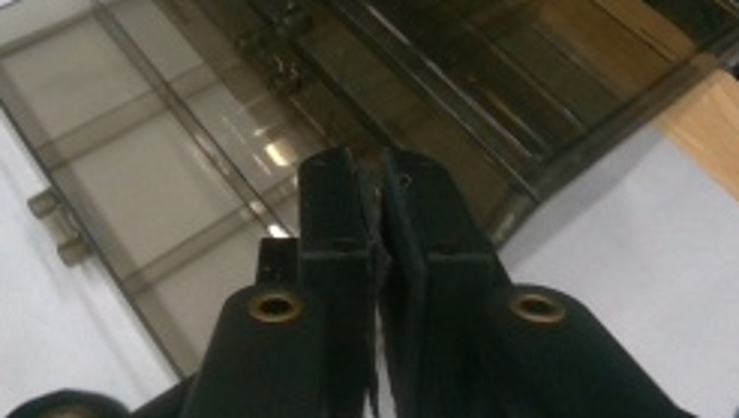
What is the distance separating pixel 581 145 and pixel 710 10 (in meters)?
0.102

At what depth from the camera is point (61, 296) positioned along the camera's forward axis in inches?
9.66

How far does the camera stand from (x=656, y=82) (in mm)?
221

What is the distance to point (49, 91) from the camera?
288 millimetres

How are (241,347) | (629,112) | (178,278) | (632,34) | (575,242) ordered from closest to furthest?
(241,347)
(629,112)
(178,278)
(632,34)
(575,242)

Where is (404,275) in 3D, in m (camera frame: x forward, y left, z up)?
(0.085, -0.004, -0.008)

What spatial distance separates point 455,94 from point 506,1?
0.101 meters

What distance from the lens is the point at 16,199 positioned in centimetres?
26.0

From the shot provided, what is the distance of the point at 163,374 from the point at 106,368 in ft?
0.070

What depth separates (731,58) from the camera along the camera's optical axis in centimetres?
23.9

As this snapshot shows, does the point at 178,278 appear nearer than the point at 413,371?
No

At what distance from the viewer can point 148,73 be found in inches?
11.96

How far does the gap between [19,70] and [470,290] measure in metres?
0.286

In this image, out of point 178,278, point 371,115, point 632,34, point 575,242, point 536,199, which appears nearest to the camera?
point 536,199

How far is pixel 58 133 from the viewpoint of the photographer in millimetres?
279

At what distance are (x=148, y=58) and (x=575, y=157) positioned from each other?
0.211 m

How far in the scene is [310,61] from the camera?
0.238m

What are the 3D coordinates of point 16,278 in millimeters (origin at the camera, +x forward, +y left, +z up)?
(245, 139, -28)

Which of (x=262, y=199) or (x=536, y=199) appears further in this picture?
(x=262, y=199)

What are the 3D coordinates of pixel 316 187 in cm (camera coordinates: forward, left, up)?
(9.6, 0.8, 0.3)

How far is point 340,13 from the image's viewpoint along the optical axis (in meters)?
0.210

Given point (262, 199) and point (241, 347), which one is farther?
point (262, 199)

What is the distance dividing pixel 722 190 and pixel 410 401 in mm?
302
